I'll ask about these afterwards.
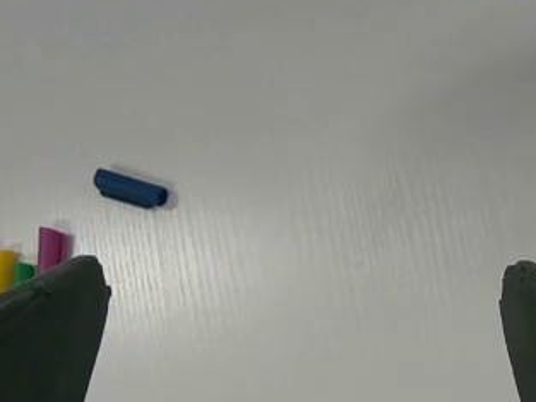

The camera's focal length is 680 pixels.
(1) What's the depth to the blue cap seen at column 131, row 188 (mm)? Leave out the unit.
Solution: 363
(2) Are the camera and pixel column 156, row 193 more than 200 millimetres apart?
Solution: yes
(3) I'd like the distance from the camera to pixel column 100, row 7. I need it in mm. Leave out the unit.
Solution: 412
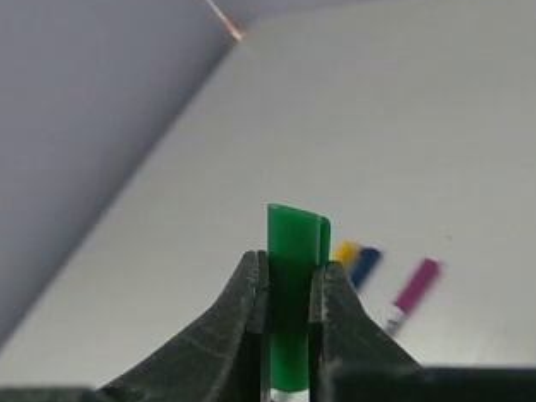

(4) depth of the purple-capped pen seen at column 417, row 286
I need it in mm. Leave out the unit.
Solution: 460
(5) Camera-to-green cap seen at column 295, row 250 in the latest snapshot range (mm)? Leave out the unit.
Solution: 143
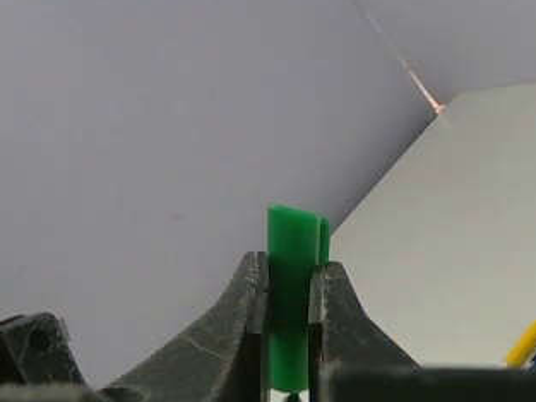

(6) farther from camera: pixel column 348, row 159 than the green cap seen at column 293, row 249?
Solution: yes
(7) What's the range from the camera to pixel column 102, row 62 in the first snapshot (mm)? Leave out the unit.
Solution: 402
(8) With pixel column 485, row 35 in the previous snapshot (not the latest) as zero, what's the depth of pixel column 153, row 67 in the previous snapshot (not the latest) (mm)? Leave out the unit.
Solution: 292
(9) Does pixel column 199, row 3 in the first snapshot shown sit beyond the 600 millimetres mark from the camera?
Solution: no
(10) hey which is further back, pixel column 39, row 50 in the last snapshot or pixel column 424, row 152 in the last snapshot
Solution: pixel column 424, row 152 in the last snapshot
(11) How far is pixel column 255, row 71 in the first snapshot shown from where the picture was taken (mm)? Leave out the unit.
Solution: 365
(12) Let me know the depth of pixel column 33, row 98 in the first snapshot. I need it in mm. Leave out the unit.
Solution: 412
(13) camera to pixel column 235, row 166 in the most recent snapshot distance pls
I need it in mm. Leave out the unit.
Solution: 849
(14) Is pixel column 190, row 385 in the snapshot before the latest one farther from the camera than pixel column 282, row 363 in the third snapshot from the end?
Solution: no
